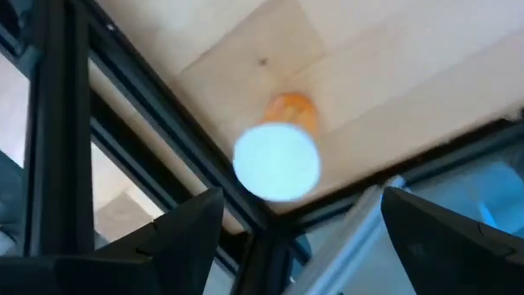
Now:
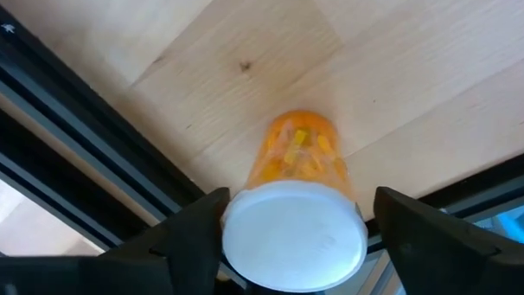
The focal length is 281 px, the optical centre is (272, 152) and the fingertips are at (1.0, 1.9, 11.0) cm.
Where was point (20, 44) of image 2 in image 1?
[116, 38]
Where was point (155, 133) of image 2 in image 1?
[195, 106]
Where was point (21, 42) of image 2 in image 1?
[117, 38]
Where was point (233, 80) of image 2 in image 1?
[254, 72]
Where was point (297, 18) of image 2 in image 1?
[300, 32]
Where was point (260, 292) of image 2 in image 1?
[260, 237]
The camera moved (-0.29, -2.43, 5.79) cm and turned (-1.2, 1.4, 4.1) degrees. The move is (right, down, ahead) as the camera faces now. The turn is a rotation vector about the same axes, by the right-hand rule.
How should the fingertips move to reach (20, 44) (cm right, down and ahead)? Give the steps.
Match in image 1: (116, 38)
Lens distortion: small
Corrected for the turn = (116, 38) rotated by (1.2, -1.4, -4.1) degrees = (97, 41)
Disparity in x = 97 - 20 = 77 px
Pixels from centre = 97 - 272 = -175 px
Depth = (focal length · move right - pixels from centre · move ahead) / disparity = (281 · (-0.29) - (-175) · 5.79) / 77 = (-81.49 - (-1013.25)) / 77 = 931.76 / 77 = 12.1 cm
Right of the camera ≈ -11.0 cm
Down from the camera ≈ -4.7 cm
Offset = (right, down, depth) - fingertips = (-11.0, -4.7, 12.1) - (1.0, 1.9, 11.0) = (-12.0, -6.6, 1.1) cm
Between the fingers? no
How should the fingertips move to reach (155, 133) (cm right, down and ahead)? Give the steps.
Match in image 1: (195, 106)
Lens distortion: small
Corrected for the turn = (195, 106) rotated by (1.2, -1.4, -4.1) degrees = (184, 106)
Disparity in x = 184 - 155 = 29 px
Pixels from centre = 184 - 272 = -88 px
Depth = (focal length · move right - pixels from centre · move ahead) / disparity = (281 · (-0.29) - (-88) · 5.79) / 29 = (-81.49 - (-509.52)) / 29 = 428.03 / 29 = 14.8 cm
Right of the camera = (x - centre x) · depth / focal length = (155 - 272) · 14.8 / 281 = -6.2 cm
Down from the camera = (y - centre y) · depth / focal length = (133 - 152) · 14.8 / 281 = -1.0 cm
Offset = (right, down, depth) - fingertips = (-6.2, -1.0, 14.8) - (1.0, 1.9, 11.0) = (-7.2, -2.9, 3.8) cm
Between the fingers? no
